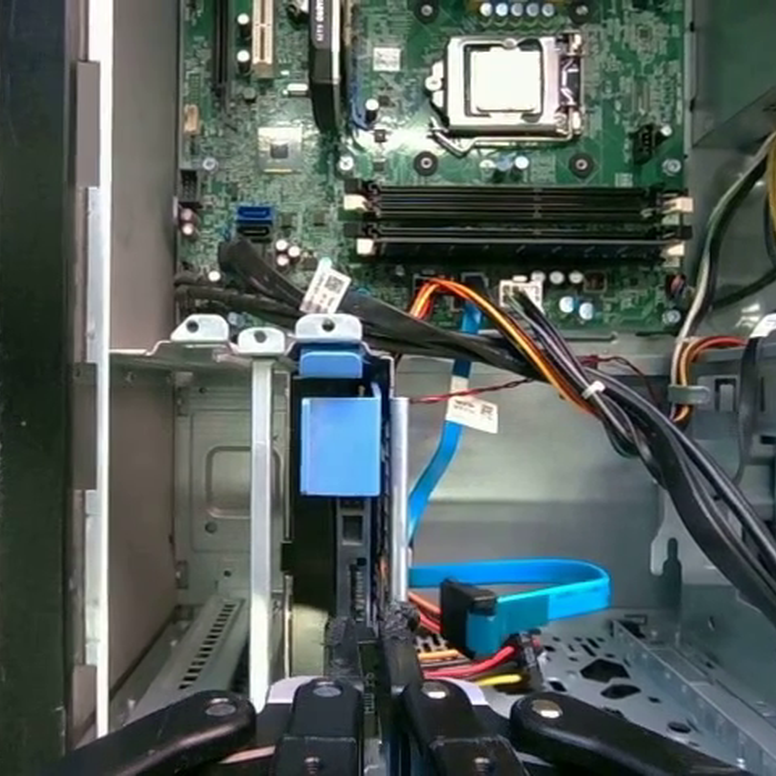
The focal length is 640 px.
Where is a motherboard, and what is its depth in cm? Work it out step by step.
Position in the image: (493, 146)
Endpoints: (180, 167), (683, 167)
Size in the image = 683 − 180 = 503 px
Real size ≈ 24.2 cm
Depth = focal length × real size ÷ size in the image = 640 × 24.2 ÷ 503 = 30.8 cm
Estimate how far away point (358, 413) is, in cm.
17.0
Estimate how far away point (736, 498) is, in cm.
21.9
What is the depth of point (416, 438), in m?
0.324
